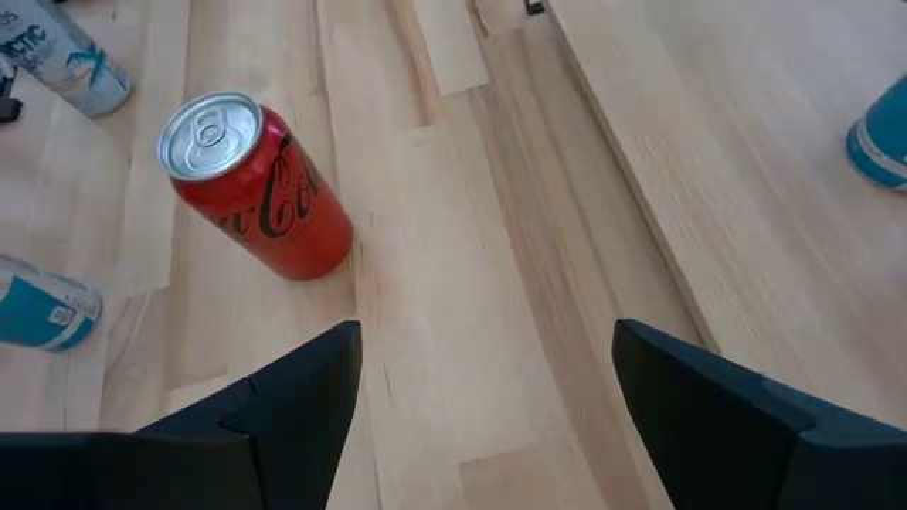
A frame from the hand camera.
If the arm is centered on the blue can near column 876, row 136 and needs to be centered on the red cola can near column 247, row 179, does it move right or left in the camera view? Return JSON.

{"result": "left"}

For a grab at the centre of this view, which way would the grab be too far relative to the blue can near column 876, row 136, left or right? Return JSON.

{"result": "left"}

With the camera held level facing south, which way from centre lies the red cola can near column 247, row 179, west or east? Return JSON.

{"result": "east"}

